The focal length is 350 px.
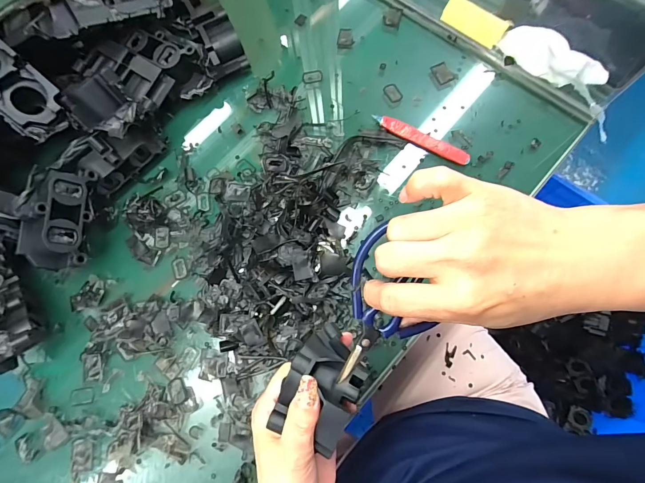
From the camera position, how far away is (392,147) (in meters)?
0.411

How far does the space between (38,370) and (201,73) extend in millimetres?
371

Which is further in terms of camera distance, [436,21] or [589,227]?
[436,21]

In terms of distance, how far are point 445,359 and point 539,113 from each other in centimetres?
32.5

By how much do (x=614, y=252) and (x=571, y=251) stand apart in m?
0.020

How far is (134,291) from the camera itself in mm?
382

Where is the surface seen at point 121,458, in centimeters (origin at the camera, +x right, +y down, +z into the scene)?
(-19.2, 20.9, 33.8)

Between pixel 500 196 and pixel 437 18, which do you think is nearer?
pixel 500 196

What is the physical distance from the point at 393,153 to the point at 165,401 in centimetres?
35.6

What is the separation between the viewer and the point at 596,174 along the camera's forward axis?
1.321 m

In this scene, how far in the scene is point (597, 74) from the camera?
39.5 cm

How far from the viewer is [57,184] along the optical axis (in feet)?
1.107

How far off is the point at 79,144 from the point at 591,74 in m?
0.562

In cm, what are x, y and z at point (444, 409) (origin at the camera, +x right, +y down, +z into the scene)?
(14.9, 20.4, 42.8)

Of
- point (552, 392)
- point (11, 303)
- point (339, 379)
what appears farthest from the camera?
point (552, 392)

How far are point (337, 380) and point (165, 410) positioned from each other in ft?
0.680

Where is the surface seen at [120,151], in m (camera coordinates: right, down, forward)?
(-0.218, -0.097, 0.380)

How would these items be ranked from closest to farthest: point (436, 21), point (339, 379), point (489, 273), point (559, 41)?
1. point (489, 273)
2. point (339, 379)
3. point (559, 41)
4. point (436, 21)

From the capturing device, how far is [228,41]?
16.43 inches

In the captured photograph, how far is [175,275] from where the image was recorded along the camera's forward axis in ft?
1.250

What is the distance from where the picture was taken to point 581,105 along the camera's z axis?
0.402 metres

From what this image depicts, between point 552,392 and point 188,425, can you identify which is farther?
point 552,392

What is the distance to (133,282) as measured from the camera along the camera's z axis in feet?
1.261
